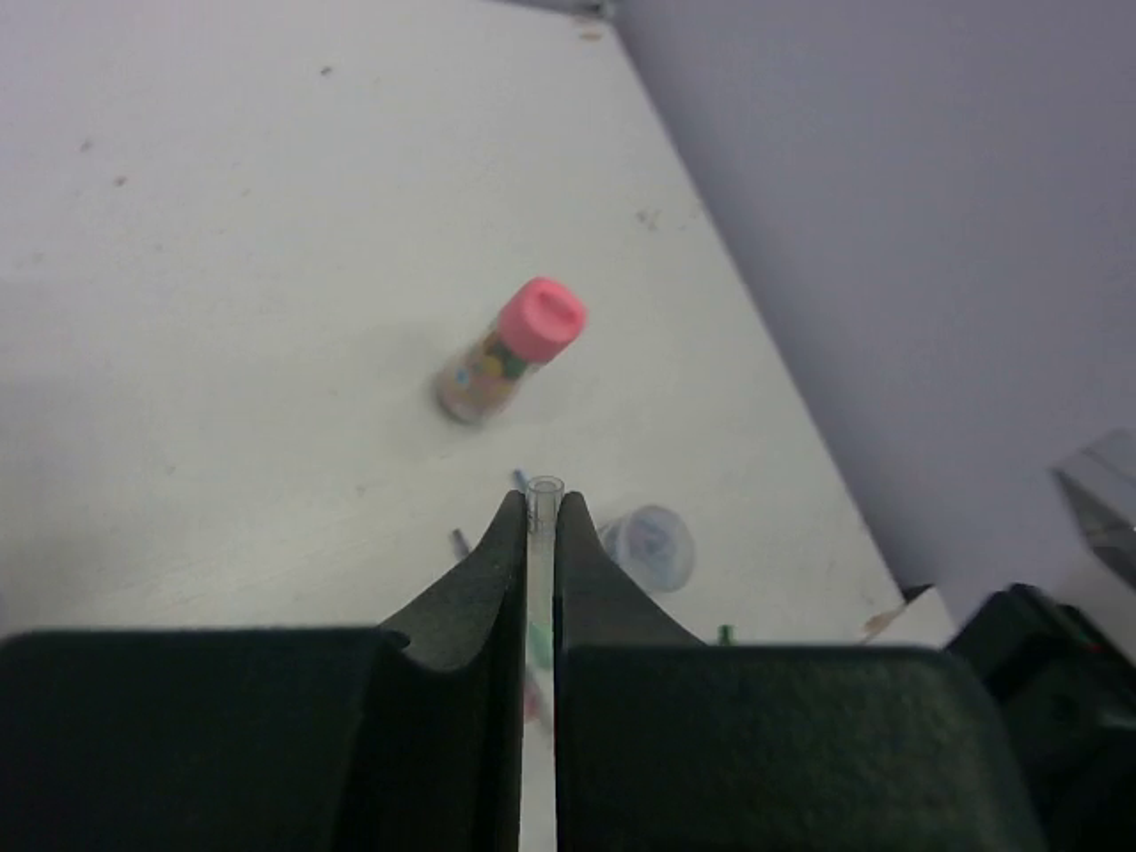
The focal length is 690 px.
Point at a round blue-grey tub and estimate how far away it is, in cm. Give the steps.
Position in the image: (648, 544)
Opposite edges: (632, 509), (673, 592)
Apparent size = √((673 - 632)² + (592 - 509)²) = 93 px
True size ≈ 6.1 cm
Distance from the camera = focal length × true size / apparent size = 690 × 6.1 / 93 = 45.3 cm
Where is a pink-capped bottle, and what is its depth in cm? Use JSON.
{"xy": [513, 350], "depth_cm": 40.0}
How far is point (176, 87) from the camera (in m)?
0.452
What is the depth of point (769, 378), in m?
0.687
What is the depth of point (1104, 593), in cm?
58.2
